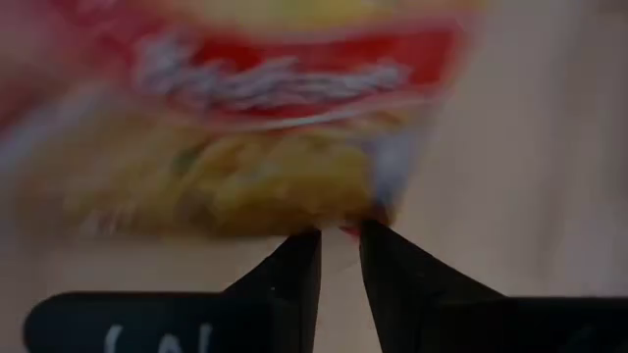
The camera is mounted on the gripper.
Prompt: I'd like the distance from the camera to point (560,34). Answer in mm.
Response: 127 mm

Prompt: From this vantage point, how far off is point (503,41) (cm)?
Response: 12 cm

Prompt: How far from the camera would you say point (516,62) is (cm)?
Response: 12 cm

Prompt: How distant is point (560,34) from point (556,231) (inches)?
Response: 3 in

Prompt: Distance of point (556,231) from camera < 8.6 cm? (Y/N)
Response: N

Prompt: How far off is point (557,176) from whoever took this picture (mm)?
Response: 143 mm

